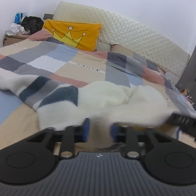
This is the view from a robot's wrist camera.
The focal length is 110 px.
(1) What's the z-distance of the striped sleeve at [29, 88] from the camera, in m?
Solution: 0.305
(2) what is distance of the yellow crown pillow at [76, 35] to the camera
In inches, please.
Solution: 37.9
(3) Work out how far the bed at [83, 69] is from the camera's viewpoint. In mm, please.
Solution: 619
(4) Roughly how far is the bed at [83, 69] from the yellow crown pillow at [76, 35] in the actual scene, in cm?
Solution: 57.3
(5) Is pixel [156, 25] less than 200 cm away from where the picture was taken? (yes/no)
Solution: Yes
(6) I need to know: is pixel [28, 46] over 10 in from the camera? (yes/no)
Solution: Yes
